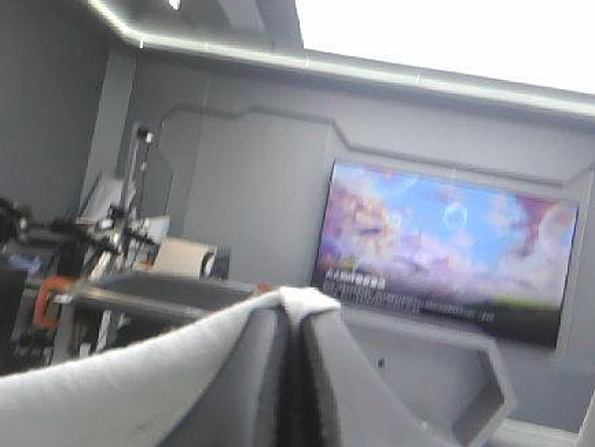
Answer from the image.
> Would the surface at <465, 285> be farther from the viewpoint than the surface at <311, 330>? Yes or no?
yes
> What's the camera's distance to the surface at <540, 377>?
4.35 meters
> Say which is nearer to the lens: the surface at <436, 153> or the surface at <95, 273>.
the surface at <95, 273>
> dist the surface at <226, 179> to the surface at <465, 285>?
1.78 meters
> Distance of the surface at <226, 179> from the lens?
4.81 meters
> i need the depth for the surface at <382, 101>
4.78 meters
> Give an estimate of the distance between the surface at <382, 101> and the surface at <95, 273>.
2.52 meters
